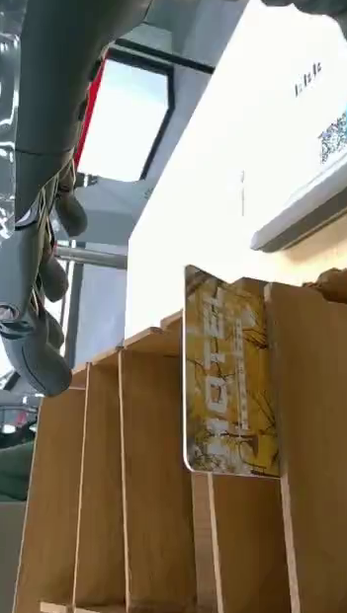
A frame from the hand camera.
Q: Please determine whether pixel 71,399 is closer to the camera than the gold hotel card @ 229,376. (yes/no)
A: no
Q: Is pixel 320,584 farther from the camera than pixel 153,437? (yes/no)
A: no
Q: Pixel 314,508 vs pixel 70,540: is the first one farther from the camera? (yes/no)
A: no
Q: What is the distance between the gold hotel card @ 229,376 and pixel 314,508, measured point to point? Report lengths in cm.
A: Taking depth into account, the gold hotel card @ 229,376 and pixel 314,508 are 4.3 cm apart.
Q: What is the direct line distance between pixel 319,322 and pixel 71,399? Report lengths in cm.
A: Pixel 319,322 and pixel 71,399 sit about 15.0 cm from each other.
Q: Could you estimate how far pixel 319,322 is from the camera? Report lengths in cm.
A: Pixel 319,322 lies at roughly 14.8 cm from the camera.
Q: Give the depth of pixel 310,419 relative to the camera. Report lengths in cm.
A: As far as I can tell, pixel 310,419 is 13.1 cm from the camera.
